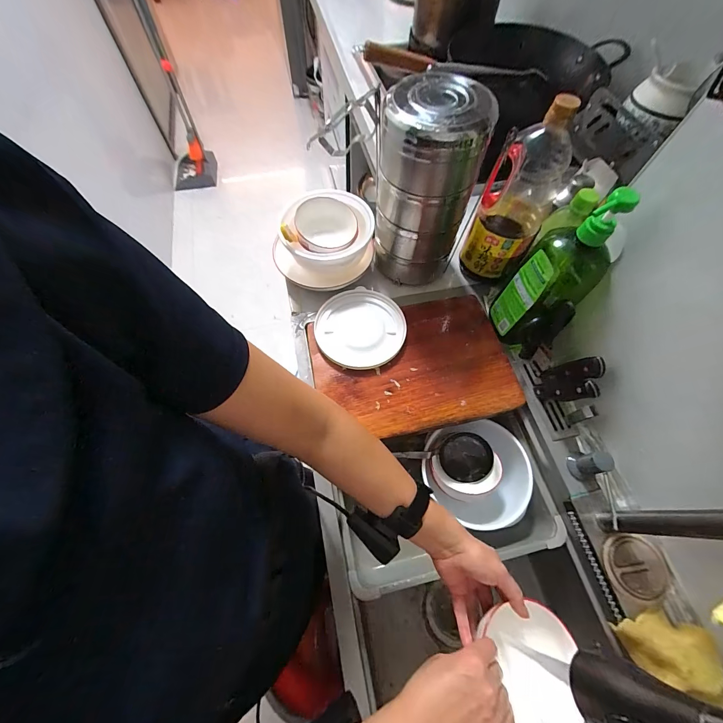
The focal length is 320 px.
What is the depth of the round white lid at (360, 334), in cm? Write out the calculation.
Edges: (313, 329), (407, 329)
Physical size ~ 17.3 cm
Apparent size = 407 - 313 = 94 px
Distance = focal length * physical size / apparent size = 320 * 17.3 / 94 = 58.9 cm
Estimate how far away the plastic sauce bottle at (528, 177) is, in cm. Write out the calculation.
Edges: (563, 93), (482, 280)
Physical size ~ 34.4 cm
Apparent size = sqrt((563 - 482)**2 + (280 - 93)**2) = 204 px
Distance = focal length * physical size / apparent size = 320 * 34.4 / 204 = 54.0 cm
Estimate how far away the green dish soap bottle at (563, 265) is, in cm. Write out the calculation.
Edges: (497, 334), (638, 193)
Physical size ~ 29.7 cm
Apparent size = sqrt((638 - 497)**2 + (334 - 193)**2) = 199 px
Distance = focal length * physical size / apparent size = 320 * 29.7 / 199 = 47.8 cm
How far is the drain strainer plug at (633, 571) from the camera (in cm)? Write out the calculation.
Edges: (640, 536), (640, 607)
Physical size ~ 9.5 cm
Apparent size = 607 - 536 = 71 px
Distance = focal length * physical size / apparent size = 320 * 9.5 / 71 = 42.8 cm
